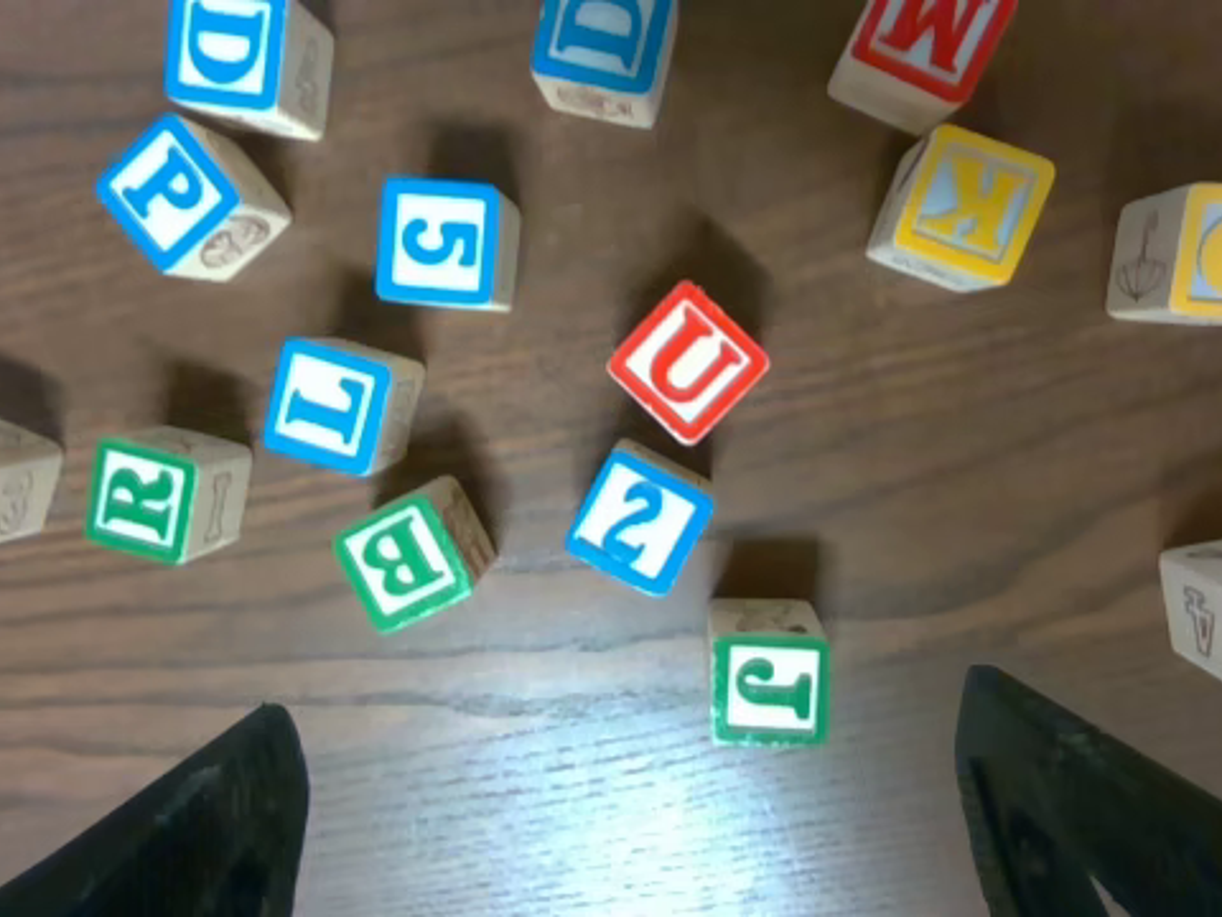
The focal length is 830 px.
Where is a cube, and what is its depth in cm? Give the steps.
Location: (194, 205)
Edge pixels: (143, 253), (242, 154)
Apparent size = √((242 − 143)² + (253 − 154)²) = 140 px
True size ≈ 3.7 cm
Depth = focal length × true size ÷ apparent size = 830 × 3.7 ÷ 140 = 21.9 cm
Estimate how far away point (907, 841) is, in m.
0.249
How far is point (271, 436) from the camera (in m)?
0.218
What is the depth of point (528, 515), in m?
0.246
